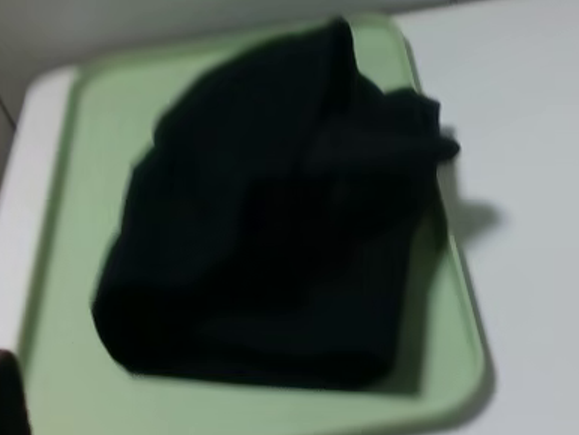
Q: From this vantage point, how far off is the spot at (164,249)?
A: about 50.1 cm
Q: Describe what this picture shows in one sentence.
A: A black piece of fabric lies bunched up on a light green tray with rounded corners, which rests on a white surface.
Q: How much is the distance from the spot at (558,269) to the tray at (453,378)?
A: about 9.8 cm
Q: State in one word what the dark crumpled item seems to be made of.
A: Fabric
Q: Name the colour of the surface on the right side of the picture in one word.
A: White
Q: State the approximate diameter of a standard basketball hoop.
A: About 46 cm (18 inches)
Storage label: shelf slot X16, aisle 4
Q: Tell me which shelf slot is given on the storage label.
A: The shelf slot is X16.
